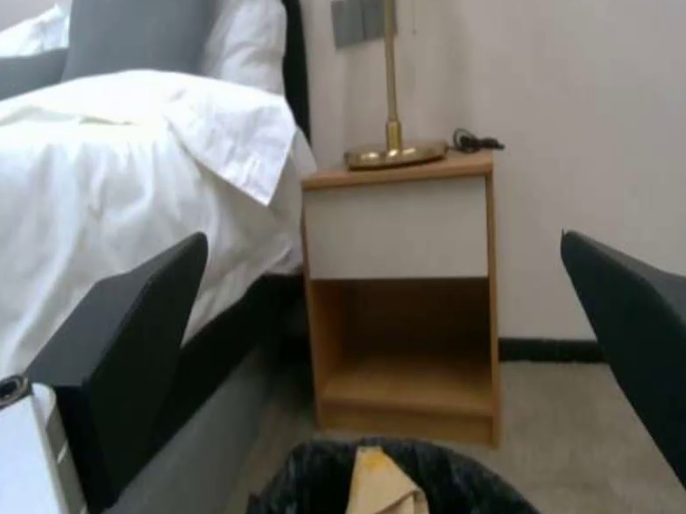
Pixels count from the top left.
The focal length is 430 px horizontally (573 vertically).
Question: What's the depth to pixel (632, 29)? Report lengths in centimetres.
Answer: Around 92.9 centimetres

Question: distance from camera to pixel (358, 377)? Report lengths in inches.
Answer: Around 40.3 inches

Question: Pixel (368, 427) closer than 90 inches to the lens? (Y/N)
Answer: Y

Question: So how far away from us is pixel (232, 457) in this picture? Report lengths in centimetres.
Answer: Around 84.4 centimetres

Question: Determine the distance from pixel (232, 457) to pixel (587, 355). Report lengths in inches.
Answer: Around 34.2 inches

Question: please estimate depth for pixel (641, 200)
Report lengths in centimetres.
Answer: Around 98.5 centimetres

